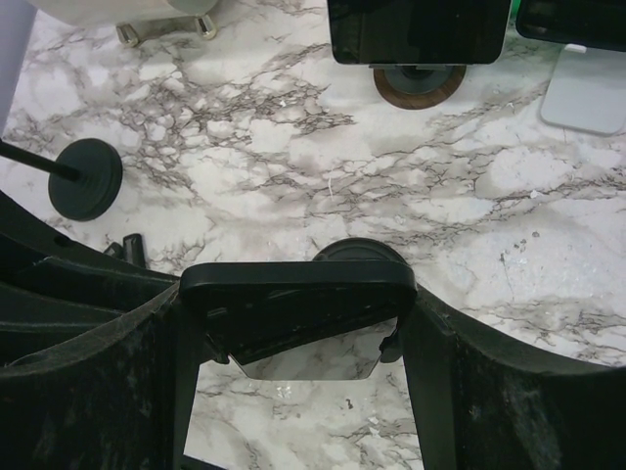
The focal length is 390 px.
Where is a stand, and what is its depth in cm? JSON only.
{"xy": [412, 87], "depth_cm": 39.1}
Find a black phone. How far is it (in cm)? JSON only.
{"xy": [373, 31], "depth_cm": 33.0}
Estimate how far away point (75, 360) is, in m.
0.072
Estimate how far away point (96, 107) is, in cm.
53.2
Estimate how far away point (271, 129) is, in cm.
44.1
